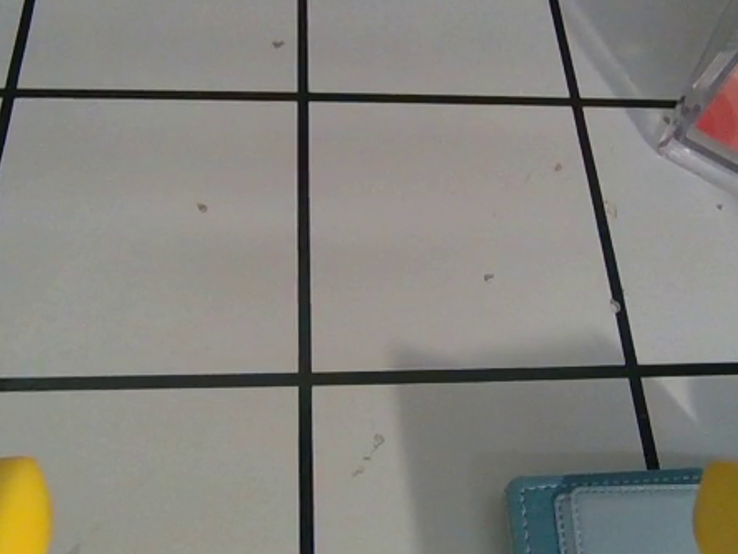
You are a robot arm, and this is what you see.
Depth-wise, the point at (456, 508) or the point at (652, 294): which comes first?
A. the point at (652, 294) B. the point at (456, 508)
B. the point at (456, 508)
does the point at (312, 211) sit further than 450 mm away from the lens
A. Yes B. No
B. No
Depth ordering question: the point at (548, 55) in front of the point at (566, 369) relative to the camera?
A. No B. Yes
A. No
